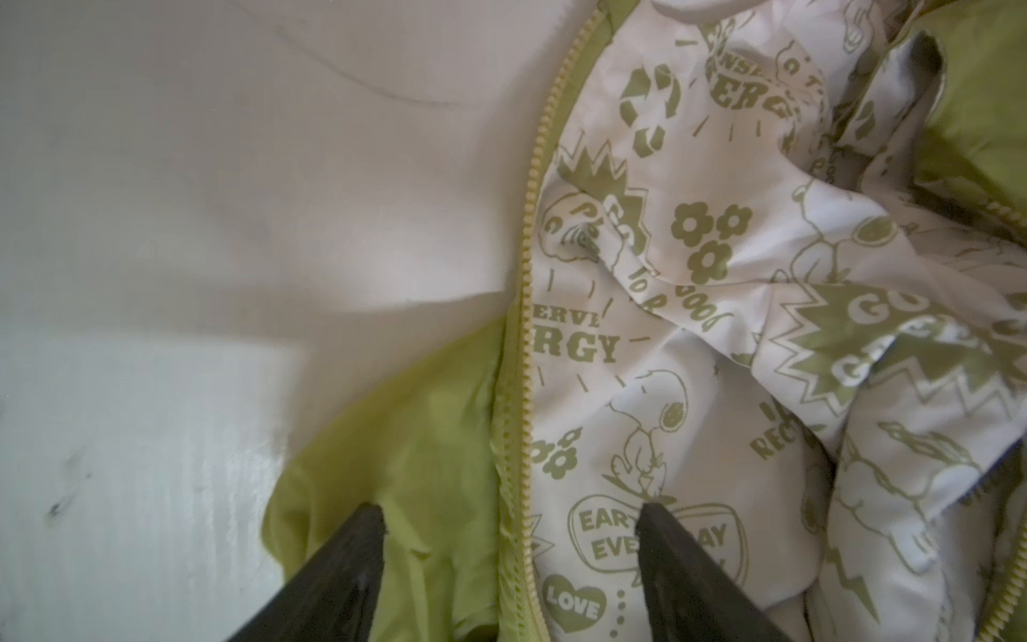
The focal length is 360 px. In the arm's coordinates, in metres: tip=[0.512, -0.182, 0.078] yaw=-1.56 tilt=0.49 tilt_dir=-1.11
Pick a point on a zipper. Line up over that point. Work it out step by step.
Zipper: at (536, 170)
Where the gripper would land: (459, 440)
Gap right in the image ≈ 0.031 m
Gap up in the image ≈ 0.089 m
Image right, in the arm's axes = (cos(yaw), sin(yaw)) = (cos(-1.56), sin(-1.56)) = (0.011, -1.000)
Image up, in the arm's axes = (-sin(yaw), cos(yaw)) = (1.000, 0.011)
Move = gap right × image right + gap up × image up = 0.031 × (0.011, -1.000) + 0.089 × (1.000, 0.011) = (0.089, -0.030) m
New position = tip + move = (0.512, -0.182) + (0.089, -0.030) = (0.601, -0.212) m
Distance to move = √(0.089² + (-0.030)²) = 0.094 m
Lined up before moving (within 0.02 m)? 0.094 ≥ 0.02, so no
